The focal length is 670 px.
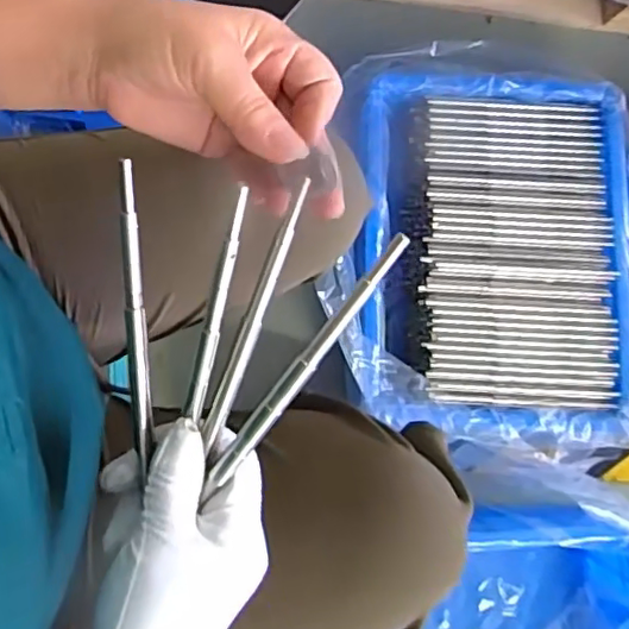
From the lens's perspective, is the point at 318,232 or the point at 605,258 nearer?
the point at 318,232

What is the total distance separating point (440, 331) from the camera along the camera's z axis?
821 mm

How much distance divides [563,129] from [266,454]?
0.605 m

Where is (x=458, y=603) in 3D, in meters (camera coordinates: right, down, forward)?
(0.168, 0.344, 0.944)

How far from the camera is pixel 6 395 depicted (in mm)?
245

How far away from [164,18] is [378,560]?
32.4 cm

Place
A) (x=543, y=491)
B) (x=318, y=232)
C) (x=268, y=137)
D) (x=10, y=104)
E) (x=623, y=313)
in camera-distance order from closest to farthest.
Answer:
(x=268, y=137)
(x=10, y=104)
(x=318, y=232)
(x=623, y=313)
(x=543, y=491)

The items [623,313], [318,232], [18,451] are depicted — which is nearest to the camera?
[18,451]

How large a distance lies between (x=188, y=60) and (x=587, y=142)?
2.306ft

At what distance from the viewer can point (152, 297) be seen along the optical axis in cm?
43.8

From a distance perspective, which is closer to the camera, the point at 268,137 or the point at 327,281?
the point at 268,137

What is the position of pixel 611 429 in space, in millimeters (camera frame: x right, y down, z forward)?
(328, 118, 848)

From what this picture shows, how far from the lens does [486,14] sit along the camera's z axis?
3.072ft

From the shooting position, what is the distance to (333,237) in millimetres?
505

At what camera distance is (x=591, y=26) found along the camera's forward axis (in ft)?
3.095

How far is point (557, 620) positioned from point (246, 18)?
0.905 metres

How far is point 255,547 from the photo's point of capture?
0.328 meters

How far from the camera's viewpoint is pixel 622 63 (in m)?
0.956

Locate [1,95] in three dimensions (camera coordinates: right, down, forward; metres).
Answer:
(-0.159, -0.111, 0.307)

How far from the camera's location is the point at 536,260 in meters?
0.838

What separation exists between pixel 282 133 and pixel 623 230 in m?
0.682

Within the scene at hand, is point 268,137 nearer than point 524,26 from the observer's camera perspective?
Yes

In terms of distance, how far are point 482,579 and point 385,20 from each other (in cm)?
75.6
